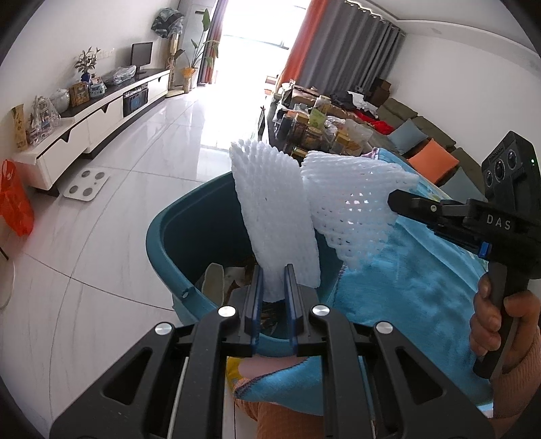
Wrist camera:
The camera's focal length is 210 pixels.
What depth does the camera see the point at x=179, y=188 at? Reply in plain English. 1068 mm, roughly.
From this vantage point, how far off is the point at x=416, y=289? Reply in plain English. I'd estimate 132 mm.
In this picture, how far from the camera is the point at x=210, y=280? Reply in plain English. 243 mm.
Looking at this photo, what's the depth of the point at x=147, y=99? Reply in plain English. It's roughly 1480 mm from the lens.
